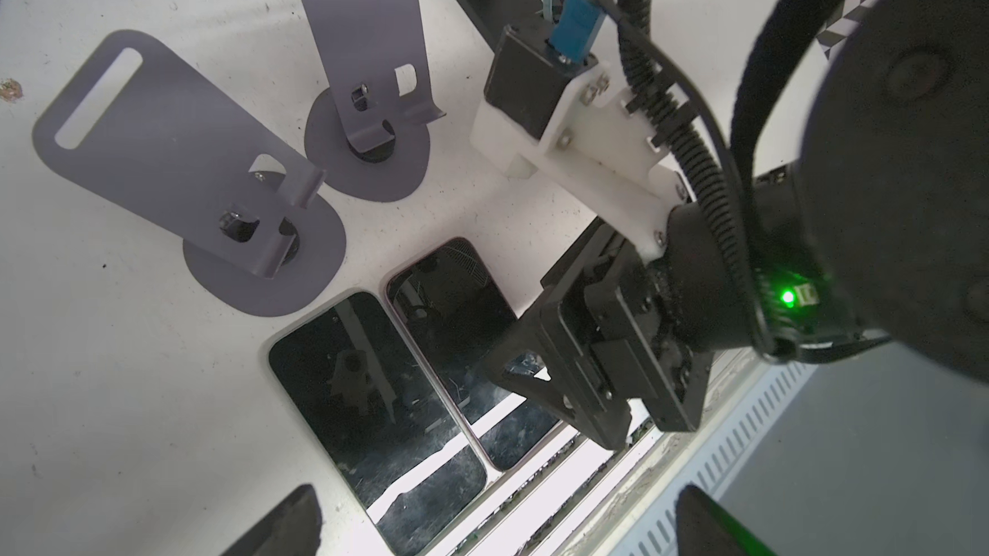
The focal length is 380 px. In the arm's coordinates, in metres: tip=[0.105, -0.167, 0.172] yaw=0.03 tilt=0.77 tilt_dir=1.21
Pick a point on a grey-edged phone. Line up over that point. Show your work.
Grey-edged phone: at (375, 418)
Going straight down, the gripper lands at: (395, 425)
Gap right in the picture ~ -0.013 m
Gap up in the picture ~ 0.004 m
Picture right, in the arm's axes = (cos(yaw), sin(yaw)) = (cos(0.03), sin(0.03)) = (1.000, 0.030)
Picture up, in the arm's axes = (-sin(yaw), cos(yaw)) = (-0.030, 1.000)
Move = gap right * picture right + gap up * picture up = -0.013 * (1.000, 0.030) + 0.004 * (-0.030, 1.000) = (-0.013, 0.004) m
New position = tip + move = (0.105, -0.167) + (-0.013, 0.004) = (0.092, -0.163) m
Distance to move = sqrt((-0.013)**2 + 0.004**2) = 0.014 m
Lined up already (within 0.02 m)? 0.014 < 0.02, so yes
